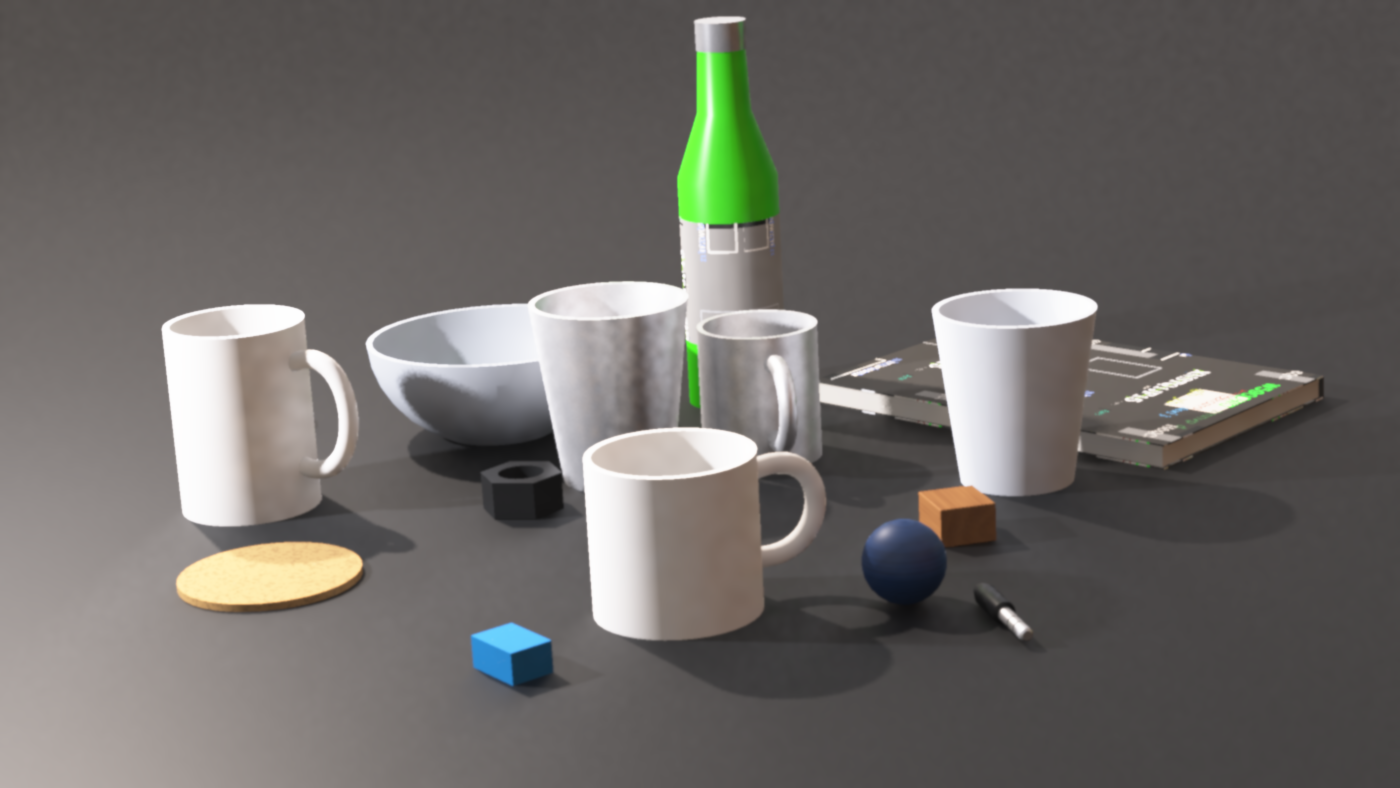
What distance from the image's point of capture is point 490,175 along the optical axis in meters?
2.32

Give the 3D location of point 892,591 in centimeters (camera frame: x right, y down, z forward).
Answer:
(8.9, 9.1, 114.2)

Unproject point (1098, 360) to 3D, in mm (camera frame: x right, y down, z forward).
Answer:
(242, -20, 1509)

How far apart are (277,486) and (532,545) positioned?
15.4 cm

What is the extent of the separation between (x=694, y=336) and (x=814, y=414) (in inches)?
5.49

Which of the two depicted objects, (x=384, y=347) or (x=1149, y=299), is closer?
(x=384, y=347)

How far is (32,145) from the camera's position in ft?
8.66

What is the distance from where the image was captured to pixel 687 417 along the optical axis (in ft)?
4.87

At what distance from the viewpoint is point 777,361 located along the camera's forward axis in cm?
133.7

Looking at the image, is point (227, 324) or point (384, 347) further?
point (384, 347)

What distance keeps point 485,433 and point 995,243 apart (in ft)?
2.02

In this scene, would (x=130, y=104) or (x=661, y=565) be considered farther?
(x=130, y=104)

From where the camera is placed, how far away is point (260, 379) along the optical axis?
131.0 centimetres

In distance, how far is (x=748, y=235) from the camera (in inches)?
57.69

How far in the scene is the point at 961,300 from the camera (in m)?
1.34

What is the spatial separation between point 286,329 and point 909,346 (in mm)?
469

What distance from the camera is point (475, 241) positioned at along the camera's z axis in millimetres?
2026
